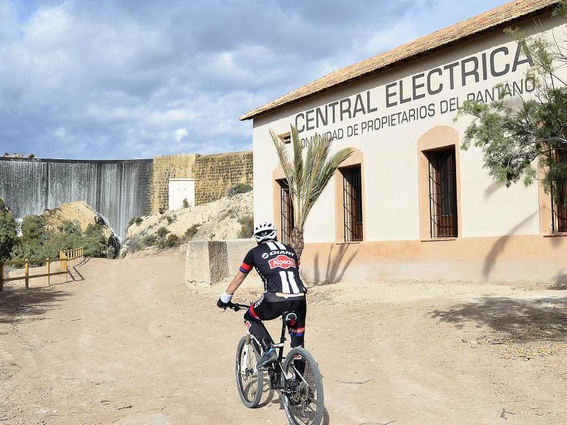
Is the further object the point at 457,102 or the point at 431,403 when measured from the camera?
the point at 457,102

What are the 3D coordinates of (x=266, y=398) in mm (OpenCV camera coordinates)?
(-169, 1818, 6060)

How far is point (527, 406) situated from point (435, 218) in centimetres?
1003

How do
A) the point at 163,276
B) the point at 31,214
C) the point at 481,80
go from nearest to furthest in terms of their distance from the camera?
the point at 481,80 → the point at 163,276 → the point at 31,214

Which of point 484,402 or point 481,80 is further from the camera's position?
point 481,80

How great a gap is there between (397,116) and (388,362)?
944 cm

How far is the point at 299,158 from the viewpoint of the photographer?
15638 millimetres

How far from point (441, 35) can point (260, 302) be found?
13.4m

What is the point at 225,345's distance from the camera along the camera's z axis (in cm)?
958

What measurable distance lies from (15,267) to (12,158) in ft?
66.4

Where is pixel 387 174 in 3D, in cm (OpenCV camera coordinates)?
(270, -98, 1625)

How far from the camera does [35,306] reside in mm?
15234

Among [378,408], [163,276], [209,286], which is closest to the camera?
[378,408]

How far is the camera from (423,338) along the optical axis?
8922 millimetres

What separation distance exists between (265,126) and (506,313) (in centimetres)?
1245

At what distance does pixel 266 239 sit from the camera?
18.2 ft

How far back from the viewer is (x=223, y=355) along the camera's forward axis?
28.5 feet

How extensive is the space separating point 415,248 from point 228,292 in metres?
10.7

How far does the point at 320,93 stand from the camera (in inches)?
724

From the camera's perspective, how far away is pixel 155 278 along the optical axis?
21.9 meters

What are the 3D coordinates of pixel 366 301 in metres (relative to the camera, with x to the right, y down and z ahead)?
(1.72, 1.85, 12.93)

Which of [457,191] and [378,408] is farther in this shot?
[457,191]

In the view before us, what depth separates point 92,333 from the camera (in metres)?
11.2
